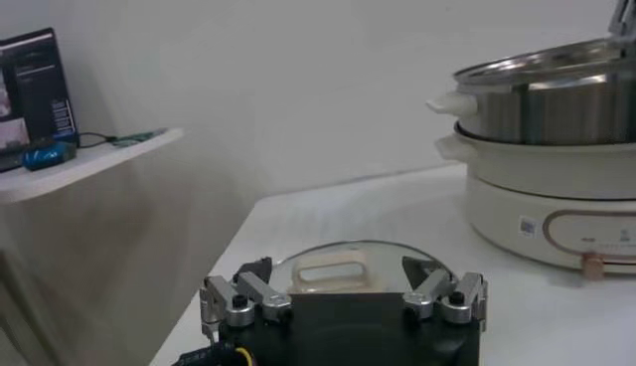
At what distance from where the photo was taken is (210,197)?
0.833m

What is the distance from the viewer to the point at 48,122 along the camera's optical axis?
70.9cm

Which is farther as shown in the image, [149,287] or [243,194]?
[149,287]

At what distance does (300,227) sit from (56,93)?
2.002 feet

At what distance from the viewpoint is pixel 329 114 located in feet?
2.412

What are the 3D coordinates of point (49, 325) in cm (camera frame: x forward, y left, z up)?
(104.5, 87.9, -45.0)

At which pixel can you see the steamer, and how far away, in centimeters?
(556, 100), 29.7 centimeters

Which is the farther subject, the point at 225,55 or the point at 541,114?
the point at 225,55

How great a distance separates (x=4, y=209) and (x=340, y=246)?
3.269 feet

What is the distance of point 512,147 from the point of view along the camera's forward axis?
1.119 ft

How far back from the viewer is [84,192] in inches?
33.93

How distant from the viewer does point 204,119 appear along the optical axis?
767 mm

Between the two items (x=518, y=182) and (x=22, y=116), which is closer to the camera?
(x=518, y=182)

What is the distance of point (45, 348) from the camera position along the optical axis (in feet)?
3.559

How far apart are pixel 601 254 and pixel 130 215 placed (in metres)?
0.965

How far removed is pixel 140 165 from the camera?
82.2 cm

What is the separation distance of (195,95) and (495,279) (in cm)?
69.5

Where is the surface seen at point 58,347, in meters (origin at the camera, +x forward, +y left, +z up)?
(1.078, 0.877, -0.537)

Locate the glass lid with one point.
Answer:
(333, 267)
